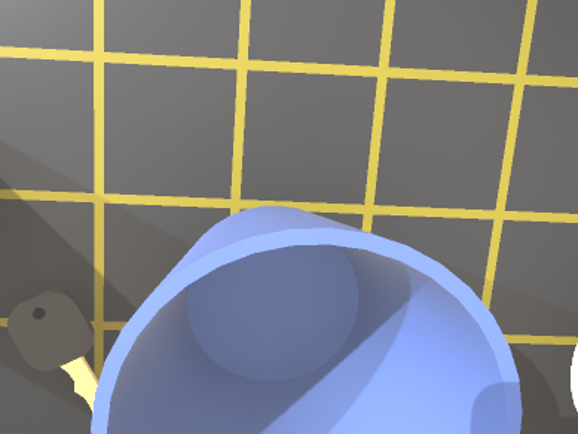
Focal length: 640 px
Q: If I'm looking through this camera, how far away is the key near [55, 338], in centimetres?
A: ~18.7 cm
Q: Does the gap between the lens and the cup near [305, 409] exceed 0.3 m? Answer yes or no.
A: No
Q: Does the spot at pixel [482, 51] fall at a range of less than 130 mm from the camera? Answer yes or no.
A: No
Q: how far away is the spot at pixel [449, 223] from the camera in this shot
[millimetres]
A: ~197 mm
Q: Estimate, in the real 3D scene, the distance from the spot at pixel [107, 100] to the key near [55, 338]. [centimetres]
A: ~7.2 cm
